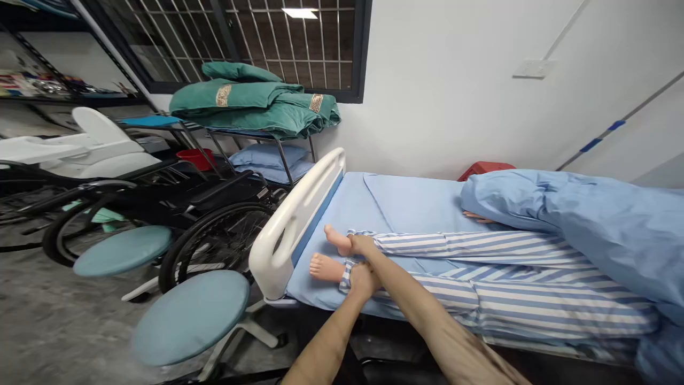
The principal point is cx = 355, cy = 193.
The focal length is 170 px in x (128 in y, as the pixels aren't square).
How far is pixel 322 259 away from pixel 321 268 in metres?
0.028

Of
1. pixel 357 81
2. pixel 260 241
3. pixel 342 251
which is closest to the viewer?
pixel 260 241

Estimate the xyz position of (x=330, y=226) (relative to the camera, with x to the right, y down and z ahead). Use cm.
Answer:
(-7.5, 13.3, 50.5)

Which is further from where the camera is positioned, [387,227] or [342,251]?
[387,227]

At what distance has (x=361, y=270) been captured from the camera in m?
0.461

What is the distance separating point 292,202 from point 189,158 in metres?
1.553

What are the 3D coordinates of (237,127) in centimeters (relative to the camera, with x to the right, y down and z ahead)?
(-70.6, -52.0, 100.3)

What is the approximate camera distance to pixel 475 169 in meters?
1.382

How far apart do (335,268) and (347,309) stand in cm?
12.4

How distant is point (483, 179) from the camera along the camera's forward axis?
734mm

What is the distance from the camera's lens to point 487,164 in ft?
4.425

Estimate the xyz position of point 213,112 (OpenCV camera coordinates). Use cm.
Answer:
(-84.6, -63.6, 99.1)

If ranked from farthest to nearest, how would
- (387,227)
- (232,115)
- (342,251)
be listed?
(232,115) > (387,227) > (342,251)

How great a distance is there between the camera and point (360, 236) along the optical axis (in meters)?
0.538

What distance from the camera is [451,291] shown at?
1.450 ft

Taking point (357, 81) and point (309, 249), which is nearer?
point (309, 249)

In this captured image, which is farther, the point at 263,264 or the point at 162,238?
the point at 162,238

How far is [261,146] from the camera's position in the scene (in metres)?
1.279

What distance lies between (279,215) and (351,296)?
30.9 centimetres

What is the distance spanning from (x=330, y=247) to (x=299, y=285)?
17.8cm

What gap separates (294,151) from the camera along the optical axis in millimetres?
1373

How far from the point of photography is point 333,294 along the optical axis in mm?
480

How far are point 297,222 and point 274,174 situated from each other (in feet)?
3.190
